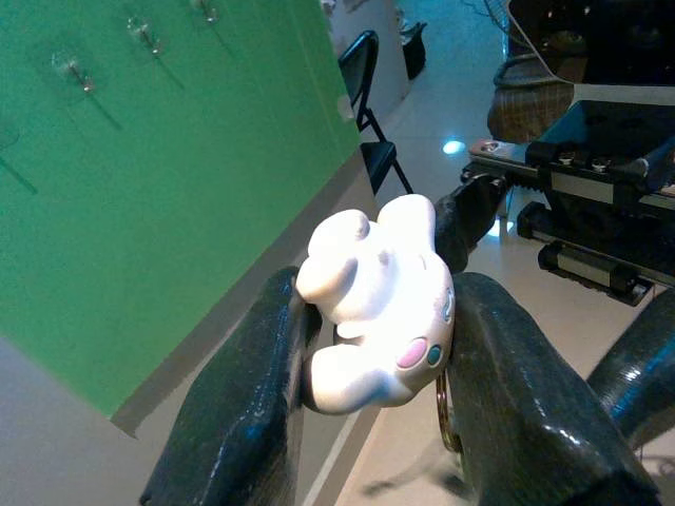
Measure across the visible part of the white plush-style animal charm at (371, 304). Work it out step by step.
Actual size ≈ 2.6 cm
Edges: (319, 308), (454, 299)
Size in the image = √((454 − 319)² + (308 − 299)²) = 135 px
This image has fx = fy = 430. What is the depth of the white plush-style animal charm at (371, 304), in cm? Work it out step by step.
Distance from the camera = focal length × actual size ÷ size in the image = 430 × 2.6 ÷ 135 = 8.3 cm
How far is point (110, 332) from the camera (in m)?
0.449
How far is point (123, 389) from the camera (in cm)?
47.3
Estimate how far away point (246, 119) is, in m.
0.580
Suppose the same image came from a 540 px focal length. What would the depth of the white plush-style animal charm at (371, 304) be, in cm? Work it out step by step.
Distance from the camera = focal length × actual size ÷ size in the image = 540 × 2.6 ÷ 135 = 10.4 cm
